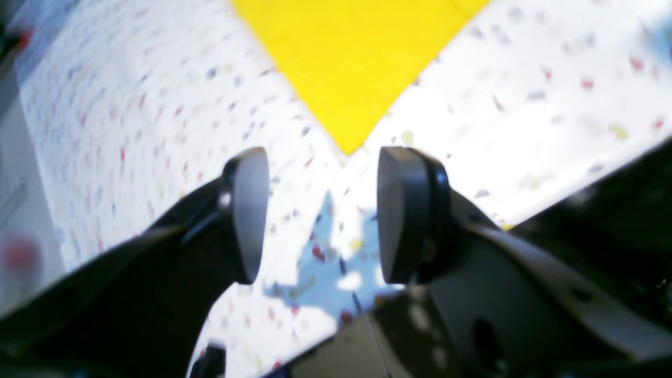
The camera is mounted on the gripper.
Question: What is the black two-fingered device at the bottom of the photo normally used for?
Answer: Gripping and picking up objects

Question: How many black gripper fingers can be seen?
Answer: Two

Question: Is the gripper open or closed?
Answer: Open

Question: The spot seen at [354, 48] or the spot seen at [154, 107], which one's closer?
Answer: the spot seen at [354, 48]

